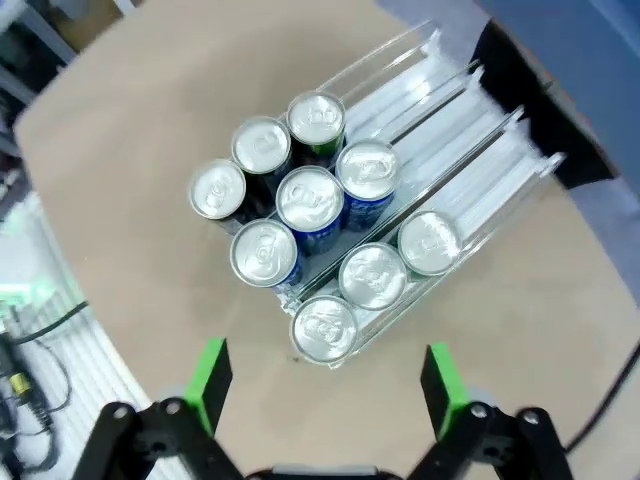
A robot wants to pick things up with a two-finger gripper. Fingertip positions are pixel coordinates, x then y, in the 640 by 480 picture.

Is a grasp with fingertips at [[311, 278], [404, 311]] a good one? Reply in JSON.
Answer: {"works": true}

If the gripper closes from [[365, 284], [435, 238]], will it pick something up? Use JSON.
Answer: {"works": false, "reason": "too_narrow"}

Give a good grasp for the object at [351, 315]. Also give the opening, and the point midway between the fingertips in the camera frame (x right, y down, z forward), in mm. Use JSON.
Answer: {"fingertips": [[341, 245], [397, 313]], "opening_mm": 73, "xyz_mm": [42, 26, 293]}

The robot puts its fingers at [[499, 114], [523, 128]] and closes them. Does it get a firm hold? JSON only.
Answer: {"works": true}

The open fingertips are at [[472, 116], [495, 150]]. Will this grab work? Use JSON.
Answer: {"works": false, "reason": "misses"}

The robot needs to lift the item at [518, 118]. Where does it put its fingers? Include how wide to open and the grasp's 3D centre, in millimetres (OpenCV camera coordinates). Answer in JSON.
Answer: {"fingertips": [[503, 109], [513, 131]], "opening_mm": 35, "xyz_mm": [252, -170, 412]}

